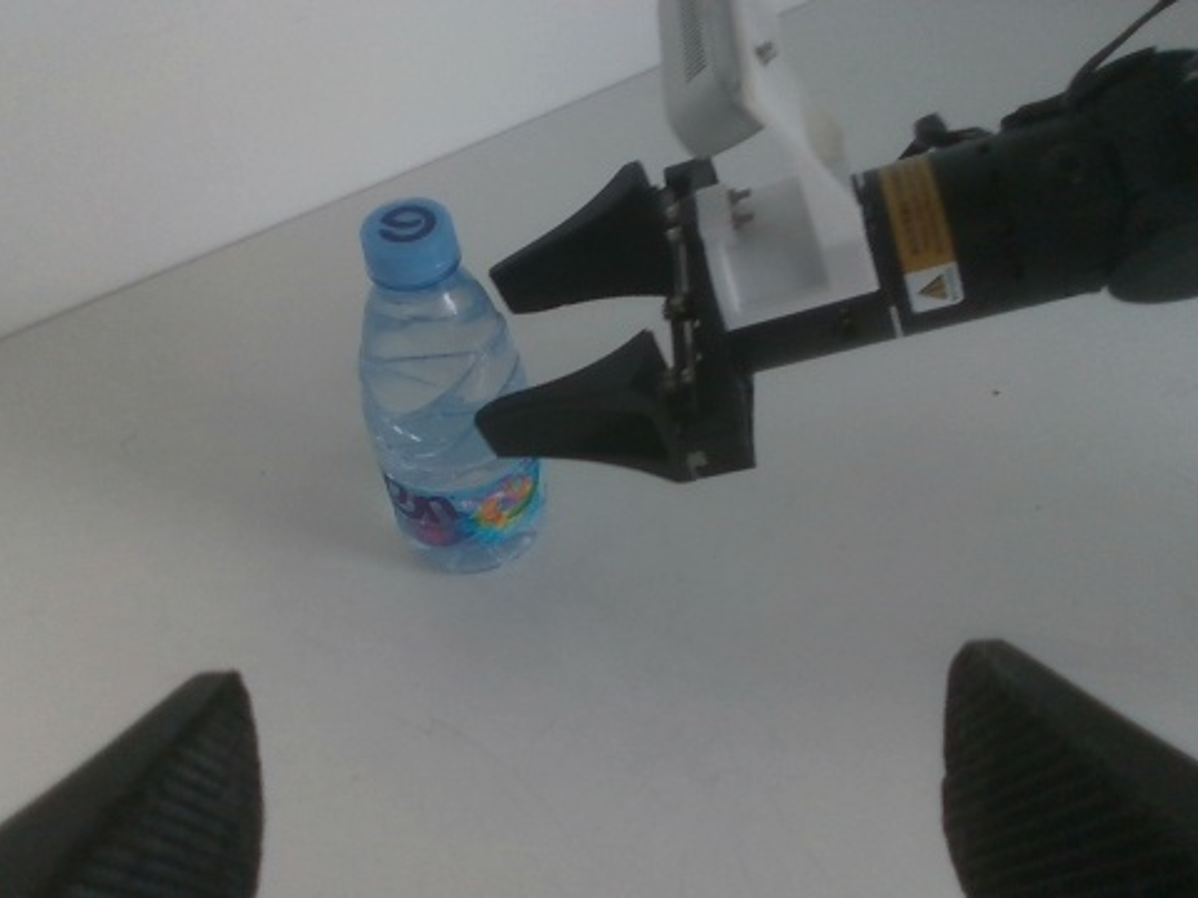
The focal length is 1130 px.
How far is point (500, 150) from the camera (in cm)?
72.9
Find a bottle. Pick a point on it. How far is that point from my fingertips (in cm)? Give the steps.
Where the fingertips would meet: at (613, 743), depth ~ 11.9 cm
Bottle: at (445, 397), depth ~ 41.8 cm
Forward = object depth - fingertip depth = 41.8 - 11.9 = 29.9 cm
Right of the fingertips ~ -5.2 cm
Down from the fingertips ~ -5.0 cm
Total distance = sqrt(forward**2 + right**2 + down**2) = sqrt(29.9**2 + (-5.2)**2 + (-5.0)**2) = 30.8 cm
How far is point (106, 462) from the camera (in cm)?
56.1
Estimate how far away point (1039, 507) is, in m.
0.48
